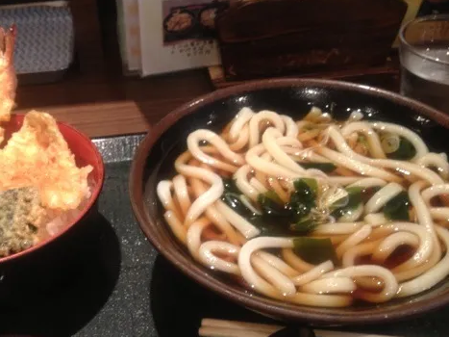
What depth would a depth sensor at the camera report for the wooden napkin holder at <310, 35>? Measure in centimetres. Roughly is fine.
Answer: Relative to the camera, the wooden napkin holder at <310, 35> sits at a depth of 54 centimetres.
